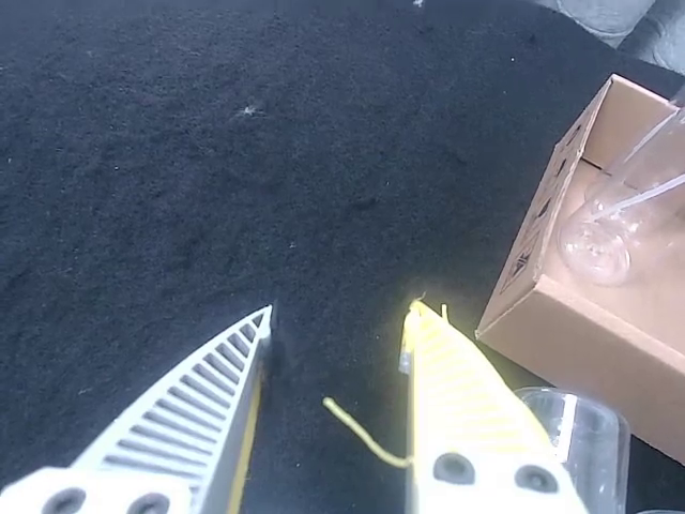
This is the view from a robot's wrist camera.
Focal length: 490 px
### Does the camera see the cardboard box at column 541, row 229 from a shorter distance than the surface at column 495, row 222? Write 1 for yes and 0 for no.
1

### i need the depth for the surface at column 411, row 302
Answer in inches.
8.6in

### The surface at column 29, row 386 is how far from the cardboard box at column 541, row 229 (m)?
0.205m

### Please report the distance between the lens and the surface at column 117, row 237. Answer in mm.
213mm

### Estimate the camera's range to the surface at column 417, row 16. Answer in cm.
34.8cm

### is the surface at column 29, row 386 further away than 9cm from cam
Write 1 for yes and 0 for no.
1

